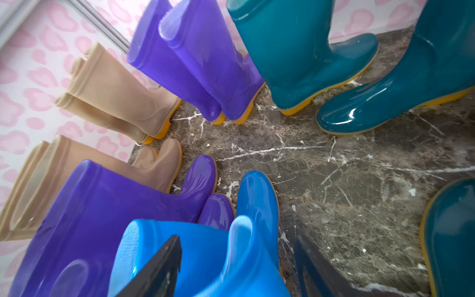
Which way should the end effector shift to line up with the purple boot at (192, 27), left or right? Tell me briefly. I'd say left.
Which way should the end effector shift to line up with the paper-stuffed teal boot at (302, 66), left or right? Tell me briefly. I'd say right.
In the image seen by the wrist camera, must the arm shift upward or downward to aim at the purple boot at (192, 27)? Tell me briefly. The gripper should go up.
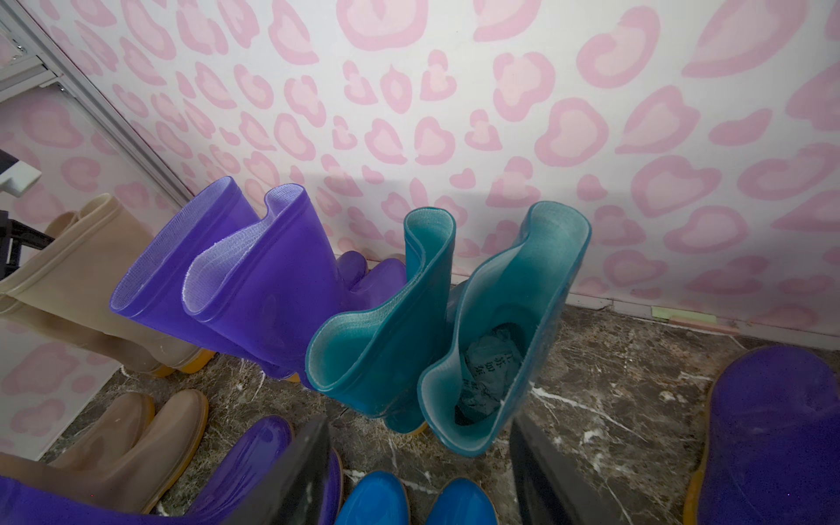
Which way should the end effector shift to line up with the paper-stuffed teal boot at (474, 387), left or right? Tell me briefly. I'd say right.
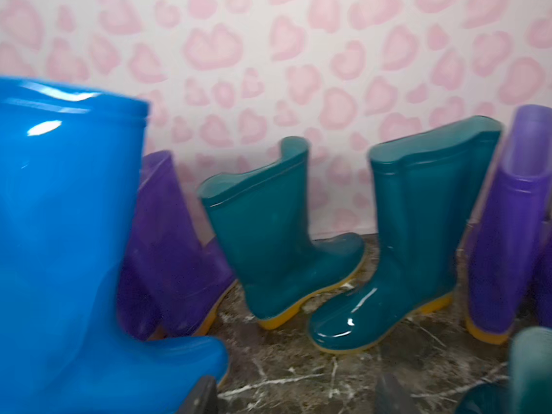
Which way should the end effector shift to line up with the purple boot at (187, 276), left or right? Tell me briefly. I'd say left.
